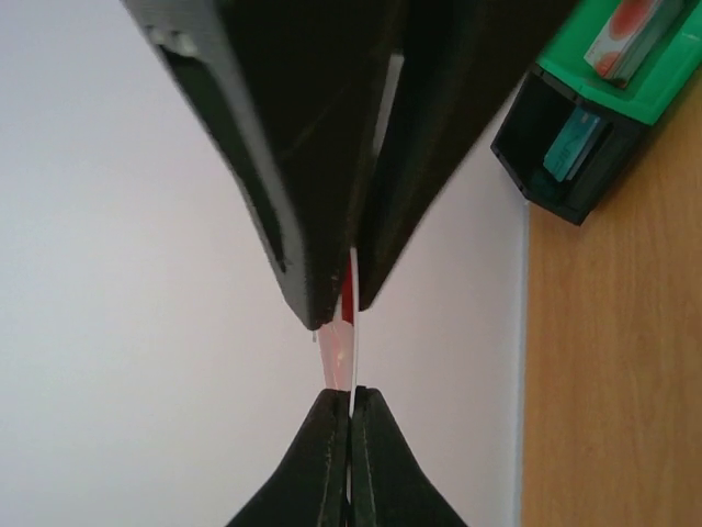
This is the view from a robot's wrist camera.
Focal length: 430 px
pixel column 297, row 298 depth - 4 in
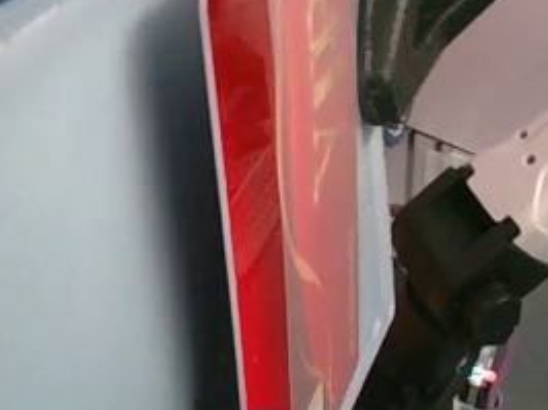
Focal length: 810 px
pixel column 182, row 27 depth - 4 in
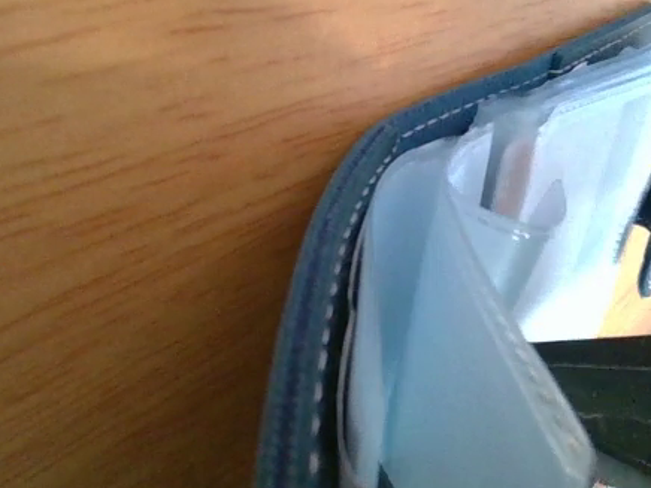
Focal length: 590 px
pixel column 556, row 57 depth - 4 in
